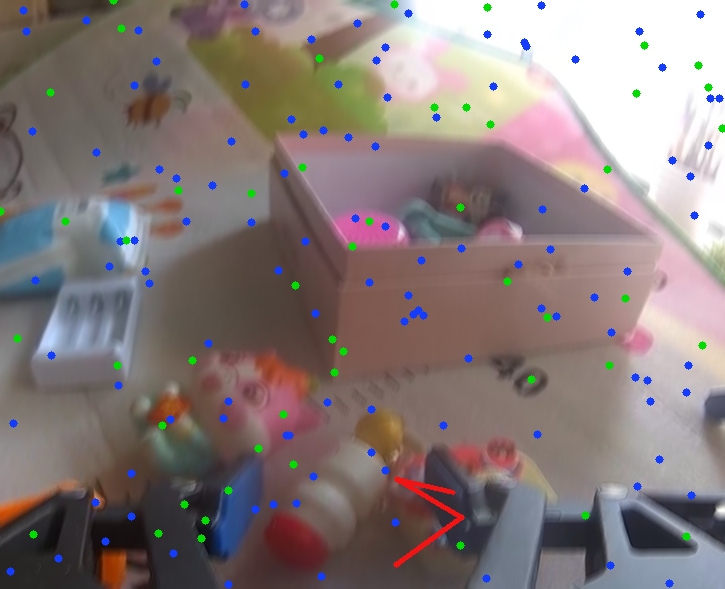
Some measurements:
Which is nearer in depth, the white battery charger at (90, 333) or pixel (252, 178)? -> The white battery charger at (90, 333), by the look of it.
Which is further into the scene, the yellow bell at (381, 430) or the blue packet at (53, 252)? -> The blue packet is the farther one.
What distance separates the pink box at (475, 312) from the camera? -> 23 cm or so.
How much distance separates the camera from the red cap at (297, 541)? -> It's roughly 14 cm from the lens.
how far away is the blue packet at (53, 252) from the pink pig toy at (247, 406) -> I'd say 18 cm.
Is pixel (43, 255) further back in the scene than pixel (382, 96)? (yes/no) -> No.
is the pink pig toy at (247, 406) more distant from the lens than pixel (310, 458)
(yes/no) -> No.
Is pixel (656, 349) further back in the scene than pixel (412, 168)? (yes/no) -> No.
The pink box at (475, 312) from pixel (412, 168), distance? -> roughly 20 cm
